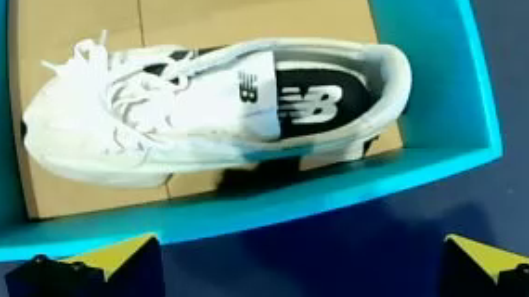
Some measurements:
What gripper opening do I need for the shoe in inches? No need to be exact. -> Approximately 3 inches
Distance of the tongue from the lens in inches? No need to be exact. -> Approximately 9 inches
